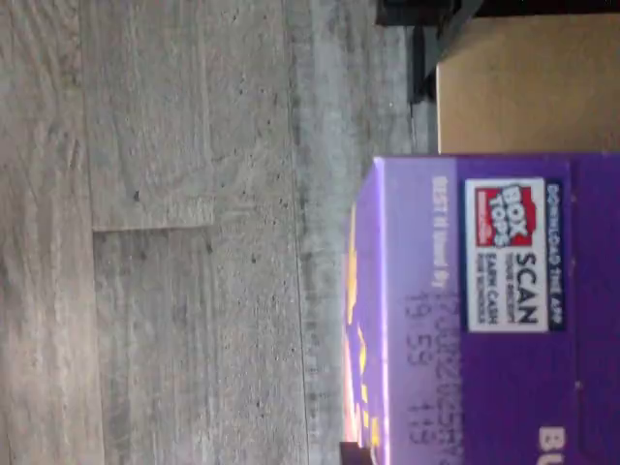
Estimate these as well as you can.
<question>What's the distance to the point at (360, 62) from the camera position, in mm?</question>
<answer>about 414 millimeters</answer>
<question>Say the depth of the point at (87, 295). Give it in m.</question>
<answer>about 0.411 meters</answer>
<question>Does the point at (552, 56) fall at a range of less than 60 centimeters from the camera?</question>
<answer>yes</answer>
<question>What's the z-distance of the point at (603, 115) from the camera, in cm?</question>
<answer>about 34.1 centimeters</answer>
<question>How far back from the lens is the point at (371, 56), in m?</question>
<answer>about 0.414 meters</answer>
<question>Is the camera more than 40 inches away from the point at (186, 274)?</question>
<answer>no</answer>
